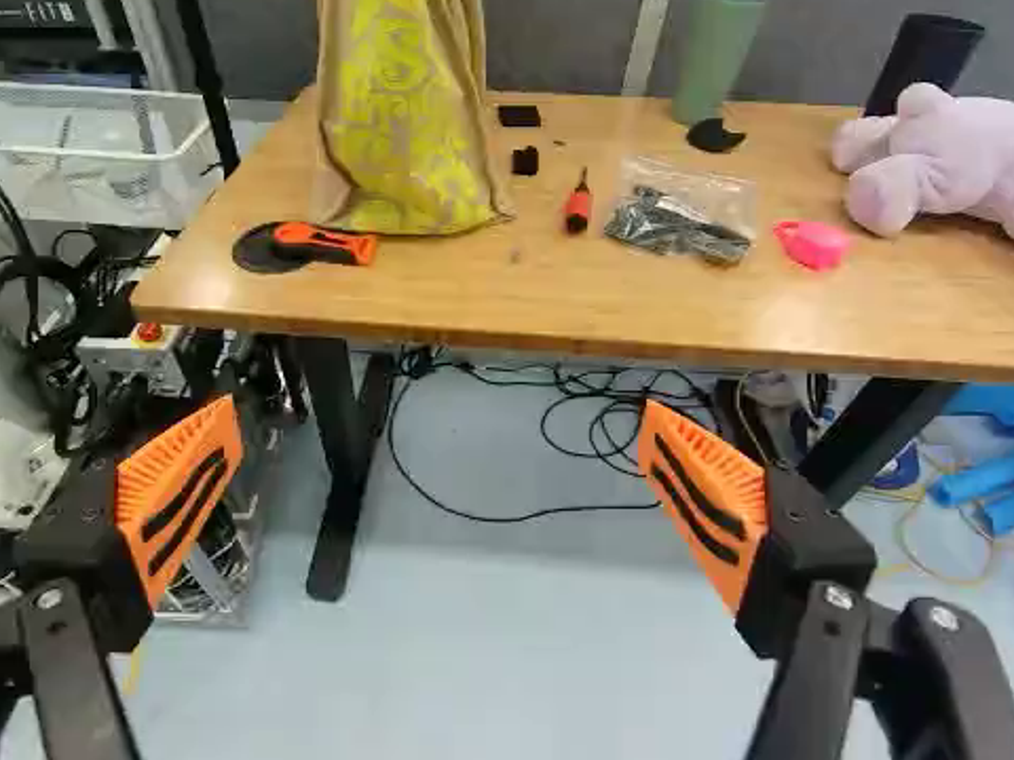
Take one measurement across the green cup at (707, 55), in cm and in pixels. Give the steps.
Actual size ≈ 7.7 cm
Edges: (684, 49), (739, 65)
Apparent size = √((739 - 684)² + (65 - 49)²) = 57 px
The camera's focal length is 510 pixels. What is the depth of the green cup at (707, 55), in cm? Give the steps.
Depth = focal length · actual size / apparent size = 510 · 7.7 / 57 = 68.9 cm
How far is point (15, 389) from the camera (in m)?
0.514
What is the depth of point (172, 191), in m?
0.652
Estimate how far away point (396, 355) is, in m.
1.269
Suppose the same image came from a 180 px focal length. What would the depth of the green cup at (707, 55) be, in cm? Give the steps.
Depth = focal length · actual size / apparent size = 180 · 7.7 / 57 = 24.3 cm
